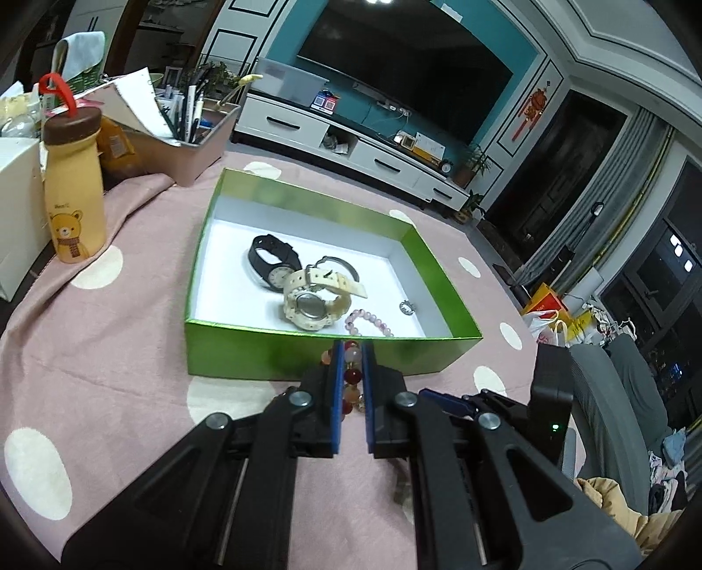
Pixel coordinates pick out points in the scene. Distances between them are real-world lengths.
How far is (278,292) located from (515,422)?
26.2 cm

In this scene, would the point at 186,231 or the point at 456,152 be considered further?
the point at 456,152

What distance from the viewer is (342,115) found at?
6.095 feet

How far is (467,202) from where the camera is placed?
251.0 centimetres

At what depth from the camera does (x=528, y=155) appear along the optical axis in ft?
7.495

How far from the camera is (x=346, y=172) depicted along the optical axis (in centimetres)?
193.2

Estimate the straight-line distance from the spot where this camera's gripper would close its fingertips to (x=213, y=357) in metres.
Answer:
0.096

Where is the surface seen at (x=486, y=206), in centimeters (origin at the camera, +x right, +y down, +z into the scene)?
(156.1, -82.5, 274.2)

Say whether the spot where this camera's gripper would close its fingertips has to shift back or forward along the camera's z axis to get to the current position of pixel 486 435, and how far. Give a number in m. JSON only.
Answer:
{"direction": "back", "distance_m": 0.074}

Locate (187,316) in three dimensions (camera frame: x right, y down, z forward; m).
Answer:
(-0.090, 0.021, 0.128)

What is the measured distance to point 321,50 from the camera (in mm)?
1389

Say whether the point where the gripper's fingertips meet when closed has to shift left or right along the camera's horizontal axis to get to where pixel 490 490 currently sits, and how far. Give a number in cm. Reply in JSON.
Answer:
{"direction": "right", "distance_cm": 3.3}

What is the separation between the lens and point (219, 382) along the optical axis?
7.04 inches

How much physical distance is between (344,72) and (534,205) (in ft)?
8.920

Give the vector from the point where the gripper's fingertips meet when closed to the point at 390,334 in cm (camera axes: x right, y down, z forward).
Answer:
(4.5, 3.0, 17.2)

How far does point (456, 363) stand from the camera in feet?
1.080

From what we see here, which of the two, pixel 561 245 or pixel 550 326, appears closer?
pixel 550 326

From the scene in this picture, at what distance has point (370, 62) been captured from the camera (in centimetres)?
151.7

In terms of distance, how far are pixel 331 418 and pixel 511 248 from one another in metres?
3.036

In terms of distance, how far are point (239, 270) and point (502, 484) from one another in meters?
0.277

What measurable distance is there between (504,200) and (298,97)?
8.154 feet

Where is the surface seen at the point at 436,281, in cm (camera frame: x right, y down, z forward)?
(11.0, 0.5, 33.4)

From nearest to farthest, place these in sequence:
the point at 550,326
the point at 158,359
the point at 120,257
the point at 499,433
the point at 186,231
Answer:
the point at 499,433 → the point at 158,359 → the point at 120,257 → the point at 186,231 → the point at 550,326

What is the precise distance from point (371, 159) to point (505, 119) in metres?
1.520

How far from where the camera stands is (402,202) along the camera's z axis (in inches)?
85.30

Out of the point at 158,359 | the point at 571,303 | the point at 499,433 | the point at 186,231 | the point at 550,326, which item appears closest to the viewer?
the point at 499,433

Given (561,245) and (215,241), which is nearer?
(215,241)
